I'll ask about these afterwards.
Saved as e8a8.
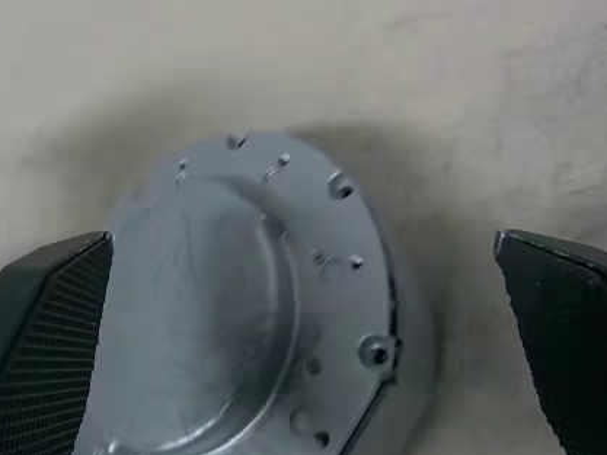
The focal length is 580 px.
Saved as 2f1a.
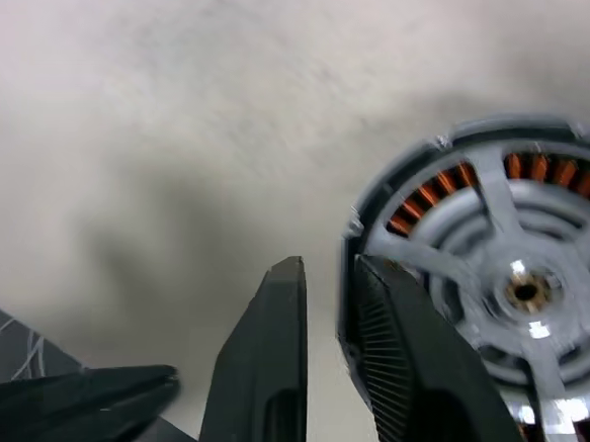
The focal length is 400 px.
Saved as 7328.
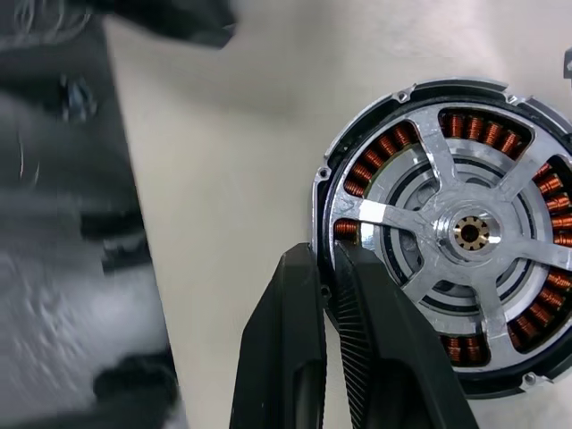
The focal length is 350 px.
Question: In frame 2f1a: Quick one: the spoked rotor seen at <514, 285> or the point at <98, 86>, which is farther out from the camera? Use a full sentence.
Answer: Of the point at <98, 86> and the spoked rotor seen at <514, 285>, the more distant from the viewpoint is the point at <98, 86>.

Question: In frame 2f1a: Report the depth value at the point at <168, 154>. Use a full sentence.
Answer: The scene depth at the point at <168, 154> is 17.6 centimetres.

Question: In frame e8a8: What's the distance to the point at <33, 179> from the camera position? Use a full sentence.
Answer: The estimated depth of the point at <33, 179> from the camera is 24.3 centimetres.

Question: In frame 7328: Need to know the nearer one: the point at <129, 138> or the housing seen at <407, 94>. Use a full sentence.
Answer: From the camera's viewpoint, the closer of the point at <129, 138> and the housing seen at <407, 94> is the housing seen at <407, 94>.

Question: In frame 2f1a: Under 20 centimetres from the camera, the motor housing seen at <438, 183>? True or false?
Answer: True.

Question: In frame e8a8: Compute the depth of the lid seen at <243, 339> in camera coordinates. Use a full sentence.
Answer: Seen from the camera, the lid seen at <243, 339> lies at a depth of 11.2 centimetres.

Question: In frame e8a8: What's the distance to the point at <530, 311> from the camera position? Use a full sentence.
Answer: The distance from the camera to the point at <530, 311> is 9.5 centimetres.

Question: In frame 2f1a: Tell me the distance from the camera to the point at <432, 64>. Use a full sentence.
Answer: From the lens, the point at <432, 64> is about 15.1 centimetres away.

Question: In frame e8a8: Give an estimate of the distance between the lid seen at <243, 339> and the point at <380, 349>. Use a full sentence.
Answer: Taking depth into account, the lid seen at <243, 339> and the point at <380, 349> are 2.6 centimetres apart.

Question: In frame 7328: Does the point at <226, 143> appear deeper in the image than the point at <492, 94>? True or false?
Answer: True.

